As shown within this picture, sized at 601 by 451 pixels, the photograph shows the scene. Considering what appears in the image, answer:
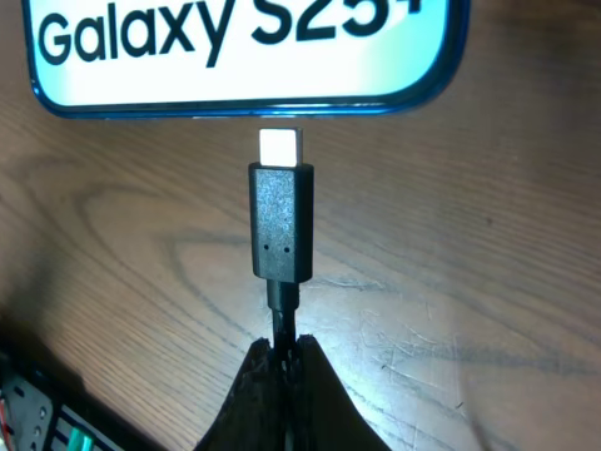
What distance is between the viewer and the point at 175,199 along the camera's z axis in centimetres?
33.1

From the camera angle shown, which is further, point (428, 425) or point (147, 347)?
point (147, 347)

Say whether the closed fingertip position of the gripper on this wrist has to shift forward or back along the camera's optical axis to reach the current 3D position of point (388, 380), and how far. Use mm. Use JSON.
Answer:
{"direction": "forward", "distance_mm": 175}

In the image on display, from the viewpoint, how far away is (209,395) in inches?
12.46

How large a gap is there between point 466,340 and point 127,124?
1.037 ft

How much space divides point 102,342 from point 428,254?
11.45 inches

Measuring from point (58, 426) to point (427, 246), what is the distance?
0.345m

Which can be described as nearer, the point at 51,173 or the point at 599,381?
the point at 599,381

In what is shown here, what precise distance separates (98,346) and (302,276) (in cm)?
34.3

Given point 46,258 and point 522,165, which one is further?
point 46,258

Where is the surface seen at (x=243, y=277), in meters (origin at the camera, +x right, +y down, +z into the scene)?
(-0.044, 0.039, 0.308)

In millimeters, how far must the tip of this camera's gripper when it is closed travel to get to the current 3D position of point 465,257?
194

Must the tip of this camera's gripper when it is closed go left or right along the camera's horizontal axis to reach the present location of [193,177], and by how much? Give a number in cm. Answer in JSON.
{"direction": "left", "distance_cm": 8.1}

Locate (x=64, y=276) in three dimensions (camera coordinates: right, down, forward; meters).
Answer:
(-0.227, 0.049, 0.375)

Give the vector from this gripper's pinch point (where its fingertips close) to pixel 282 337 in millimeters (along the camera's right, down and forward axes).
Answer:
(3, -10, -6)

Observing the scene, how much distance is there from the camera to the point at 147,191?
342 millimetres

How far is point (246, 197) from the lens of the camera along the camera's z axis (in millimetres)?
309

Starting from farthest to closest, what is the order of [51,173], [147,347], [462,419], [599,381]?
[51,173] → [147,347] → [462,419] → [599,381]

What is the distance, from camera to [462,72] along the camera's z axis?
0.259 meters

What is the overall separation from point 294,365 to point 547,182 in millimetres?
223

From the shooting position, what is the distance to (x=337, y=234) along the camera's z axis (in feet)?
0.929

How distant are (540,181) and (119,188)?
1.048ft

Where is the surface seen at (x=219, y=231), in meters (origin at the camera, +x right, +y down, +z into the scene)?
(-0.064, 0.004, 0.316)

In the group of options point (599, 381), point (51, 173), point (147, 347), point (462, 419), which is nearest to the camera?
point (599, 381)

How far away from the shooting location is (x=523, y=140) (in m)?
0.246

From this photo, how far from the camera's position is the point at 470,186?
0.256m

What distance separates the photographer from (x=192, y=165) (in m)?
0.326
